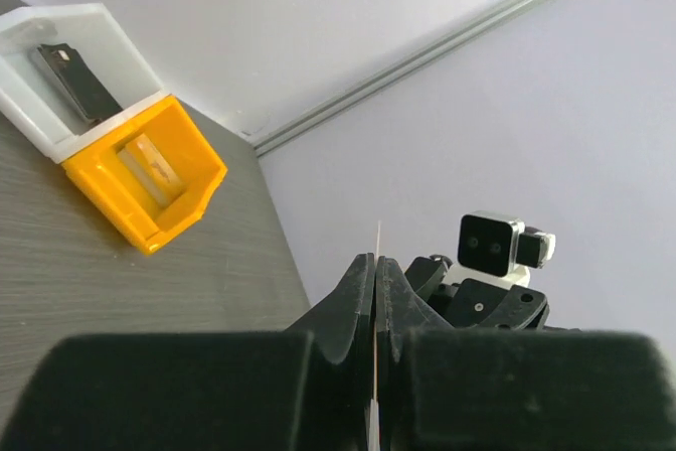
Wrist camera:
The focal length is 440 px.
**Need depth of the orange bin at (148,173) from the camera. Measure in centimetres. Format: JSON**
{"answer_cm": 54.5}

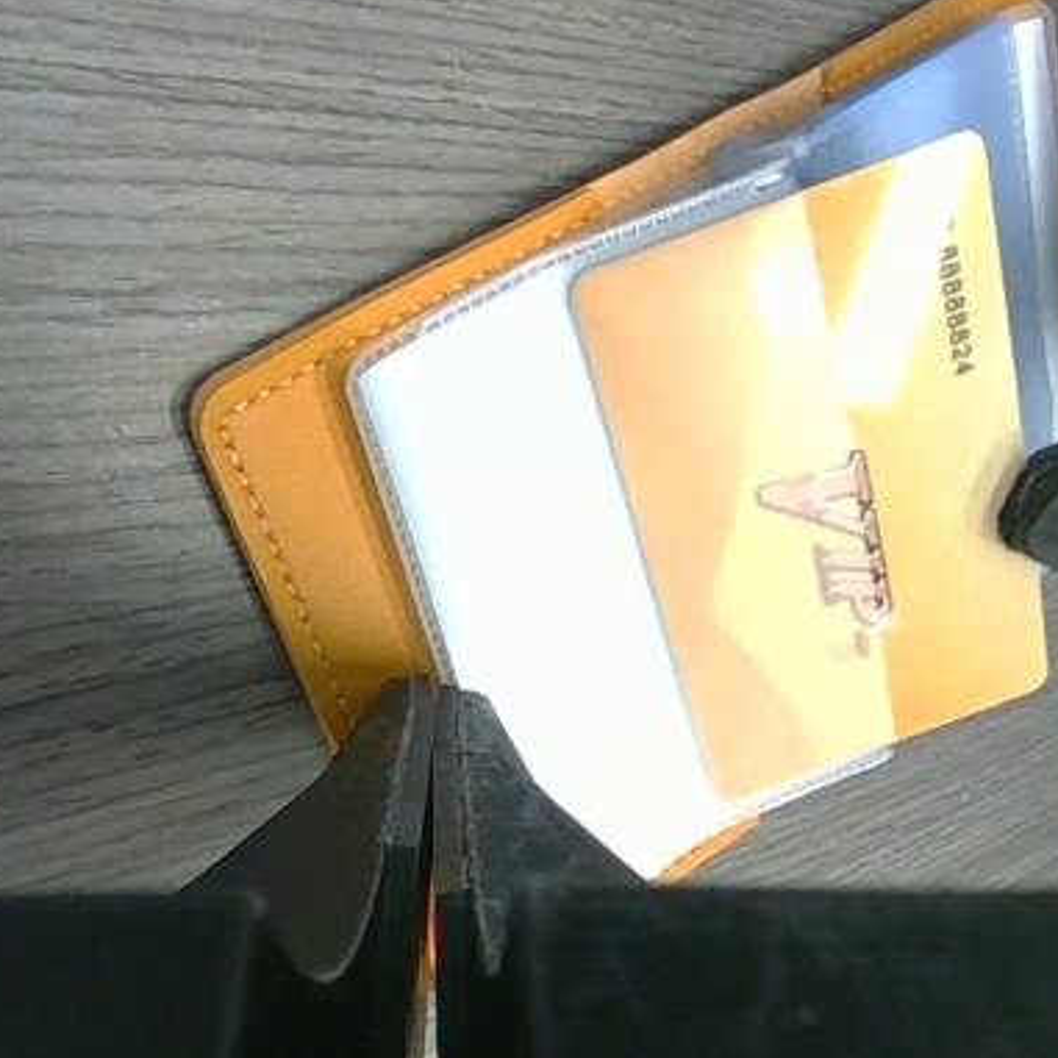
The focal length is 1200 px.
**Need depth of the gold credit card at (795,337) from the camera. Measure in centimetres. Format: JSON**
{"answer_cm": 15.1}

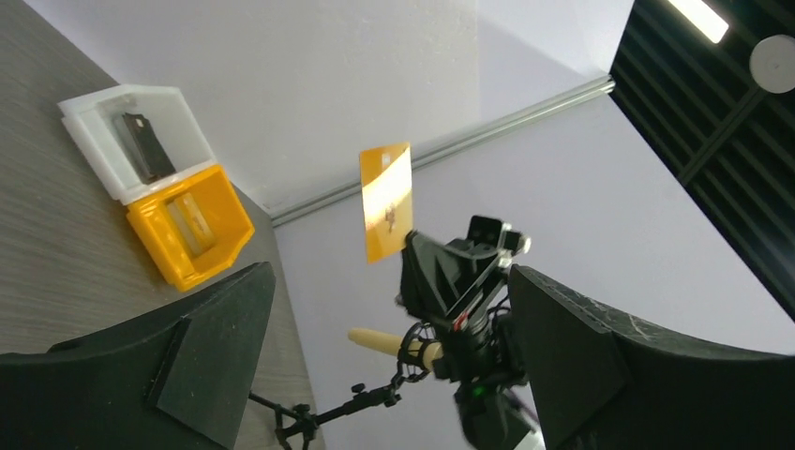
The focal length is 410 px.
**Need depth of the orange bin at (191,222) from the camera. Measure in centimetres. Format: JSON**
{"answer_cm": 59.7}

